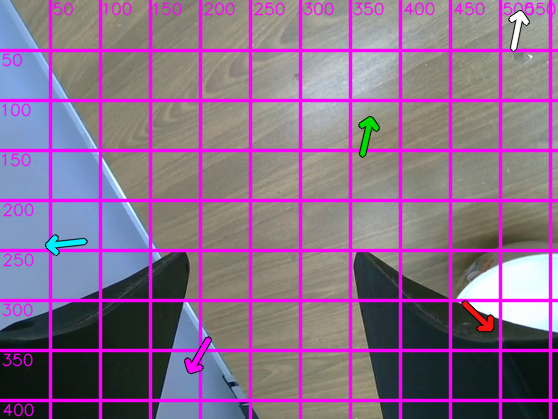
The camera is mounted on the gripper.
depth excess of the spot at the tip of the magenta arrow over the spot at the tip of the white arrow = 0.207 m
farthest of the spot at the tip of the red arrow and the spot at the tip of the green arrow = The spot at the tip of the green arrow
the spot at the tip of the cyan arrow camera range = 0.335 m
